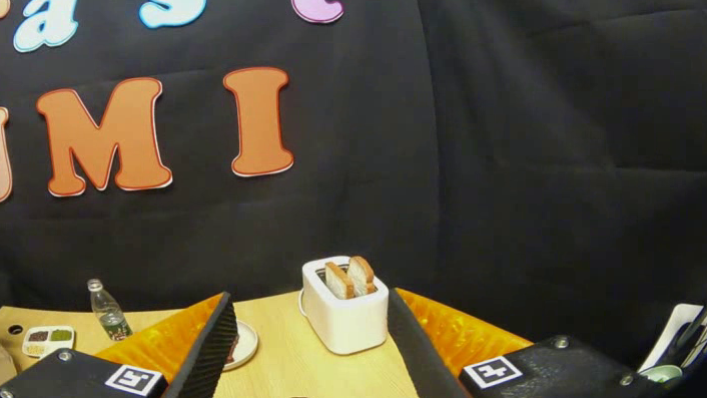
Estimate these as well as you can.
**Question:** Can you see a white toaster?
**Answer:** yes

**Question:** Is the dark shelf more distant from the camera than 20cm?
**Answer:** This photo doesn't show any dark shelf.

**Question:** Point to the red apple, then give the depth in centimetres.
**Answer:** I can't find the red apple in this picture.

